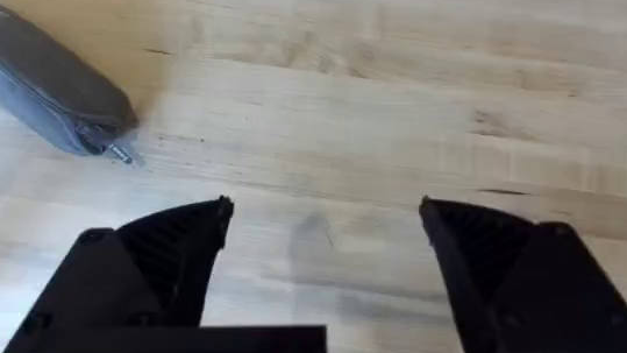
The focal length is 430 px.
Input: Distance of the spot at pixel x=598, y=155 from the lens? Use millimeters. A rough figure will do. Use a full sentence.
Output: In this image, the depth of the spot at pixel x=598, y=155 is roughly 442 mm.
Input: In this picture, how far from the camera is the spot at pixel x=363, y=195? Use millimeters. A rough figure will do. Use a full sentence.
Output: The scene depth at the spot at pixel x=363, y=195 is 447 mm.
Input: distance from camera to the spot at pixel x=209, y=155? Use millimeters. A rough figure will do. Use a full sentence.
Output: From the viewpoint of this photo, the spot at pixel x=209, y=155 is 459 mm away.
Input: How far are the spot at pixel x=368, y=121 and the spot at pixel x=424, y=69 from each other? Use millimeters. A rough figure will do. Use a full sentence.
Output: The spot at pixel x=368, y=121 and the spot at pixel x=424, y=69 sit about 85 mm from each other.
